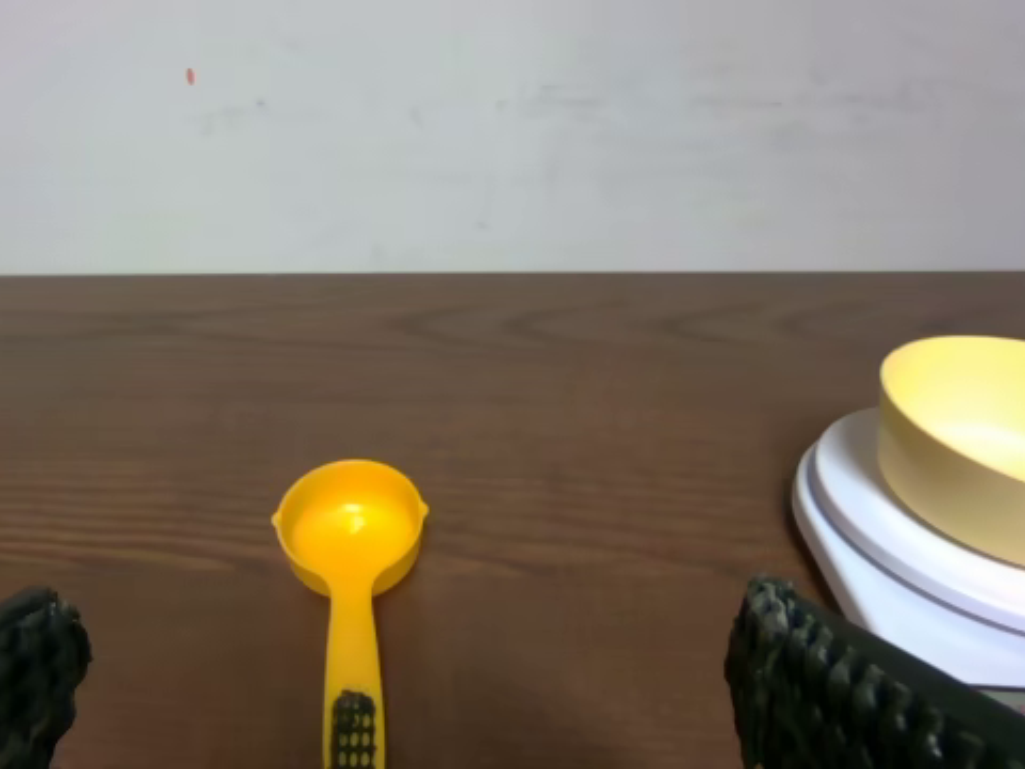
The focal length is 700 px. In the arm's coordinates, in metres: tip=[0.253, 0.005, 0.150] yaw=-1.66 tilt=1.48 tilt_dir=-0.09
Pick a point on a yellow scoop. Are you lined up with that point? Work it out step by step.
Yellow scoop: pixel (351, 511)
Spot straight below the gripper: below the image
Gap right in the image ≈ -0.030 m
Gap up in the image ≈ 0.191 m
Image right, in the arm's axes = (cos(yaw), sin(yaw)) = (cos(-1.66), sin(-1.66)) = (-0.089, -0.996)
Image up, in the arm's axes = (-sin(yaw), cos(yaw)) = (0.996, -0.089)
Move = gap right · image right + gap up · image up = -0.030 · (-0.089, -0.996) + 0.191 · (0.996, -0.089) = (0.193, 0.013) m
New position = tip + move = (0.253, 0.005) + (0.193, 0.013) = (0.446, 0.018) m
Length of the move = √(0.193² + 0.013²) = 0.193 m
Lined up (within 0.02 m)? 0.193 ≥ 0.02, so no
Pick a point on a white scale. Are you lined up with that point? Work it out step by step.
White scale: pixel (987, 618)
Spot straight below the gripper: below the image
Gap right in the image ≈ 0.211 m
Gap up in the image ≈ 0.106 m
Image right, in the arm's axes = (cos(yaw), sin(yaw)) = (cos(-1.66), sin(-1.66)) = (-0.089, -0.996)
Image up, in the arm's axes = (-sin(yaw), cos(yaw)) = (0.996, -0.089)
Move = gap right · image right + gap up · image up = 0.211 · (-0.089, -0.996) + 0.106 · (0.996, -0.089) = (0.087, -0.220) m
New position = tip + move = (0.253, 0.005) + (0.087, -0.220) = (0.340, -0.215) m
Length of the move = √(0.087² + (-0.220)²) = 0.237 m
Lined up (within 0.02 m)? 0.237 ≥ 0.02, so no
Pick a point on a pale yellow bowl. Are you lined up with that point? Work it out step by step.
Pale yellow bowl: pixel (983, 394)
Spot straight below the gripper: below the image
Gap right in the image ≈ 0.266 m
Gap up in the image ≈ 0.205 m
Image right, in the arm's axes = (cos(yaw), sin(yaw)) = (cos(-1.66), sin(-1.66)) = (-0.089, -0.996)
Image up, in the arm's axes = (-sin(yaw), cos(yaw)) = (0.996, -0.089)
Move = gap right · image right + gap up · image up = 0.266 · (-0.089, -0.996) + 0.205 · (0.996, -0.089) = (0.181, -0.283) m
New position = tip + move = (0.253, 0.005) + (0.181, -0.283) = (0.434, -0.278) m
Length of the move = √(0.181² + (-0.283)²) = 0.336 m
Lined up (within 0.02 m)? 0.336 ≥ 0.02, so no
